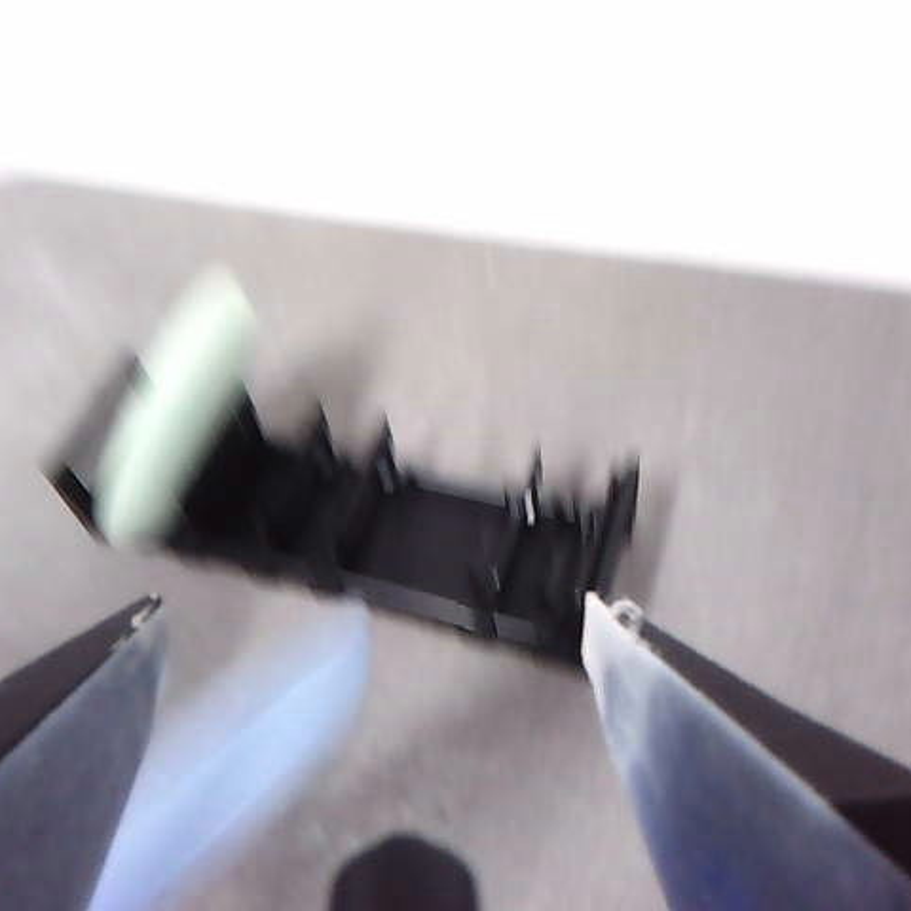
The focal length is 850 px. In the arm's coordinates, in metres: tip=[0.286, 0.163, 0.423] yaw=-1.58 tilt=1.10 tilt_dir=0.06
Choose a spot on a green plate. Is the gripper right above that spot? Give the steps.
Green plate: pixel (173, 403)
Where the gripper would land: below the image
Error right in the image ~ -0.171 m
Error up in the image ~ 0.316 m
Image right, in the arm's axes = (cos(yaw), sin(yaw)) = (cos(-1.58), sin(-1.58)) = (-0.009, -1.000)
Image up, in the arm's axes = (-sin(yaw), cos(yaw)) = (1.000, -0.009)
Move = error right * image right + error up * image up = -0.171 * (-0.009, -1.000) + 0.316 * (1.000, -0.009) = (0.318, 0.168) m
Target = tip + move = (0.286, 0.163) + (0.318, 0.168) = (0.604, 0.331) m
Distance to move = sqrt(0.318**2 + 0.168**2) = 0.360 m
Lined up (within 0.02 m)? 0.360 >= 0.02, so no
